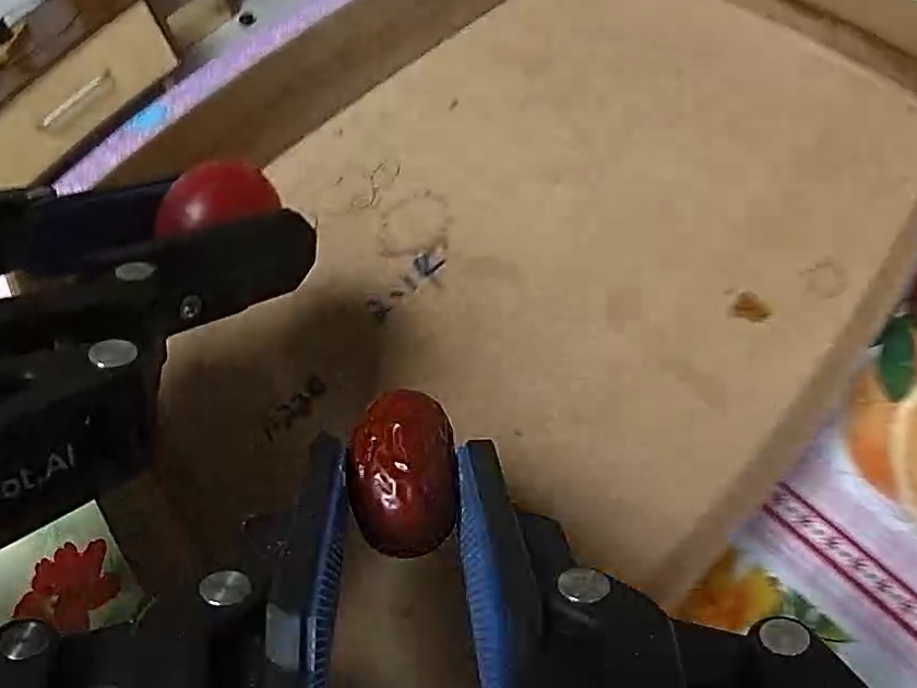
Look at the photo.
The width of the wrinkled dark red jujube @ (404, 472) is 1.9 cm.
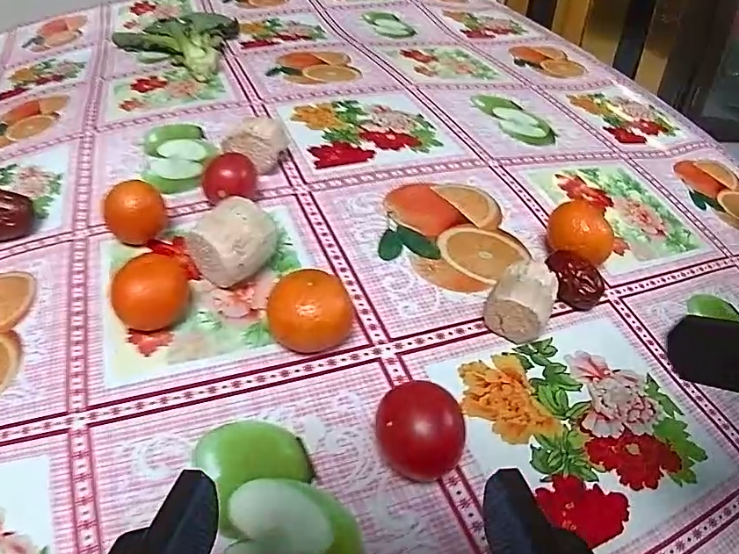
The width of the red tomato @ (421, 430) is 2.9 cm.
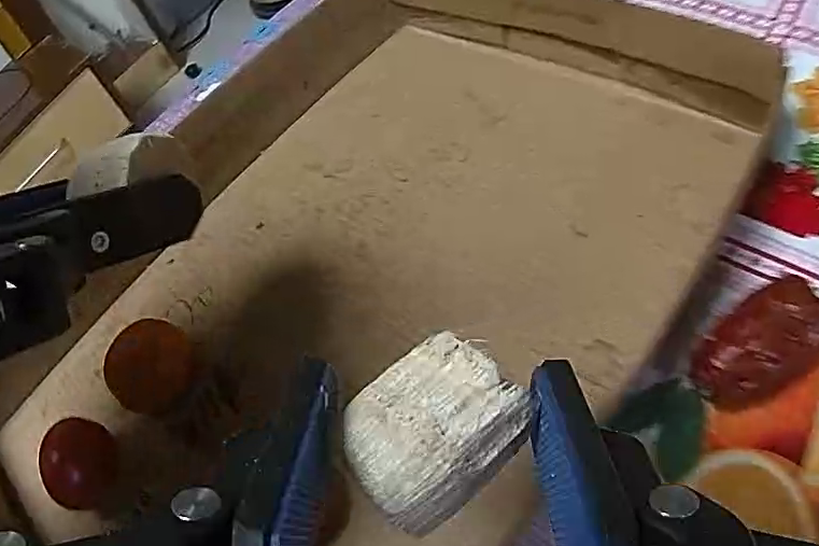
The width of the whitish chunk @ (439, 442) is 3.1 cm.
